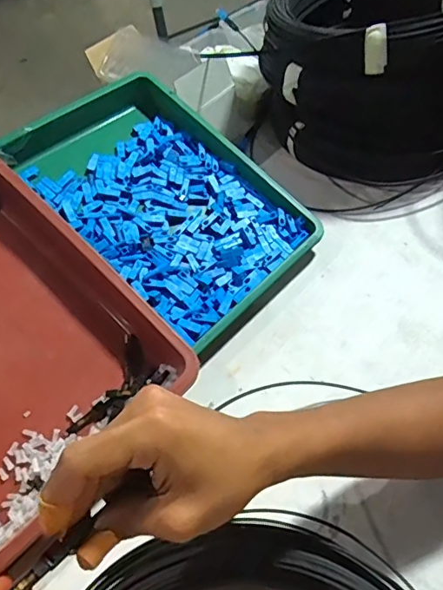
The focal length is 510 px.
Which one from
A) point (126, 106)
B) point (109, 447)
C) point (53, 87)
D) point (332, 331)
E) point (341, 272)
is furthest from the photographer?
point (53, 87)

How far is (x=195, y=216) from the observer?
59.6 cm

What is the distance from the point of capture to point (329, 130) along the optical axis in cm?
64.1

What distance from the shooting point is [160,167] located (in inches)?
24.21

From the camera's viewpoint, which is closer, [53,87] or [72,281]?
[72,281]

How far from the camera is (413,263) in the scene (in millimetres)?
570

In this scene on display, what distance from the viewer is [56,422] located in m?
0.480

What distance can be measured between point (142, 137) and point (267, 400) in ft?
1.152

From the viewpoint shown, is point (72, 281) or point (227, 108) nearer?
point (72, 281)

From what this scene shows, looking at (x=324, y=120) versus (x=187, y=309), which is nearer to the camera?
(x=187, y=309)

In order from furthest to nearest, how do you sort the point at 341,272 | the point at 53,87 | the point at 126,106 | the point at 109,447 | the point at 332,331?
the point at 53,87
the point at 126,106
the point at 341,272
the point at 332,331
the point at 109,447

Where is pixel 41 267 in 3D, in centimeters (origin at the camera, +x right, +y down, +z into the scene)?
(-18.6, -2.8, 53.8)

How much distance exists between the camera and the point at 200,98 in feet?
2.197

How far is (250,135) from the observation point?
2.498ft

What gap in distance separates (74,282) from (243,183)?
0.233 meters

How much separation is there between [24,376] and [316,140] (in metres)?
0.446

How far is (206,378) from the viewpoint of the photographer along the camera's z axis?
503 millimetres

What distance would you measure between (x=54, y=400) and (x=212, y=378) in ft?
0.494

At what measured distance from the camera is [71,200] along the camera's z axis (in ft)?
1.888

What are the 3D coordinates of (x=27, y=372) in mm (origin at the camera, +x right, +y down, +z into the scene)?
(-186, 75, 499)

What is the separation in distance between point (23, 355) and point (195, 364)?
0.171 meters

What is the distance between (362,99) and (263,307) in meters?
0.275

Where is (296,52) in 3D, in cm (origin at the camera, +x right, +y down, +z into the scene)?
(9.0, -28.8, 60.0)
